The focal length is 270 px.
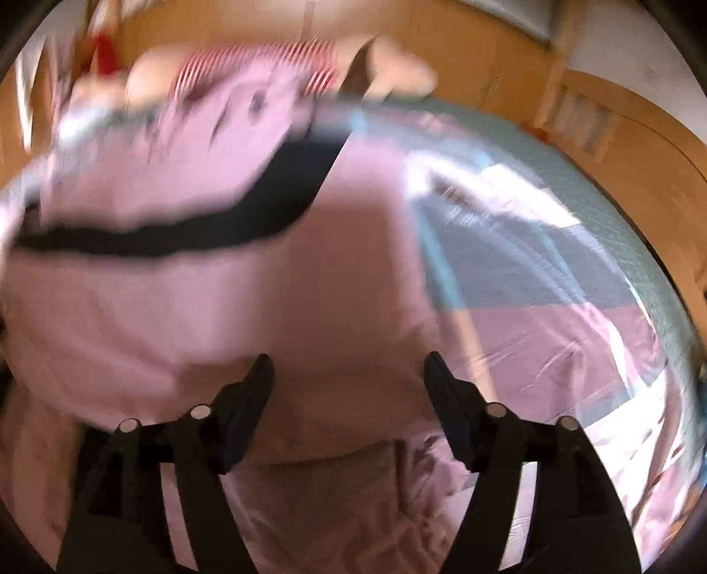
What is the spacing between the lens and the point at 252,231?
0.491 feet

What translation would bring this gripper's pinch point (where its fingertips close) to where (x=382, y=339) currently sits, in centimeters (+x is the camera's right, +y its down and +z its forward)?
(1.5, -1.2, 0.0)

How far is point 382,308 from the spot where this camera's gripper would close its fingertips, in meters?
0.03

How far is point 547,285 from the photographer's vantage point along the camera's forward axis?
22.3cm

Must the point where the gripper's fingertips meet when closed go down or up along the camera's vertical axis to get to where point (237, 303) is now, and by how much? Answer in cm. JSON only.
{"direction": "up", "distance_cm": 2.9}

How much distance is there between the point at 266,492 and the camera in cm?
8.0

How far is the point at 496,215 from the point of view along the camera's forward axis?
28.6 centimetres

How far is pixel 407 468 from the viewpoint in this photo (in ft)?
0.30

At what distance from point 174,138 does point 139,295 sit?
23.9 cm

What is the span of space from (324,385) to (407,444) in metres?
0.04

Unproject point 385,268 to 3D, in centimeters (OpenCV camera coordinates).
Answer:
(2.1, -1.1, 15.2)

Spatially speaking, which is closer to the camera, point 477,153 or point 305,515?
point 305,515

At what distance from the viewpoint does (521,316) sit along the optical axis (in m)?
0.19

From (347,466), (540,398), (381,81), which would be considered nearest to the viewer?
(347,466)

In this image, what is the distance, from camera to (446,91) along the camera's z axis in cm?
85.1

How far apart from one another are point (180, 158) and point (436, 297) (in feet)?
0.99

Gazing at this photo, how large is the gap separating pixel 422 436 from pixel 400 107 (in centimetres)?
74.8

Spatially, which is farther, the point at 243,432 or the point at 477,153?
the point at 477,153

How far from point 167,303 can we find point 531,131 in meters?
1.35

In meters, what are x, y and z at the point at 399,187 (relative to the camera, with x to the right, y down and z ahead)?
(0.037, -0.075, 0.190)

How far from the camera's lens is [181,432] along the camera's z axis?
0.06 metres

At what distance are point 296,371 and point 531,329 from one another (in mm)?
186

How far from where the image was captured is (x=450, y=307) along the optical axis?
188 mm

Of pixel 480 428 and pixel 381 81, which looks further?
pixel 381 81

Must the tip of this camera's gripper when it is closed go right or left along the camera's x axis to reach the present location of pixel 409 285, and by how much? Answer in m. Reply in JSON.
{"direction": "right", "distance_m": 0.032}

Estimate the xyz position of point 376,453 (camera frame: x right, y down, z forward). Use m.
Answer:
(0.011, 0.066, 0.095)

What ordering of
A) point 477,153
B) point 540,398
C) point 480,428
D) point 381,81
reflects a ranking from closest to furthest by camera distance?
point 480,428 → point 540,398 → point 477,153 → point 381,81
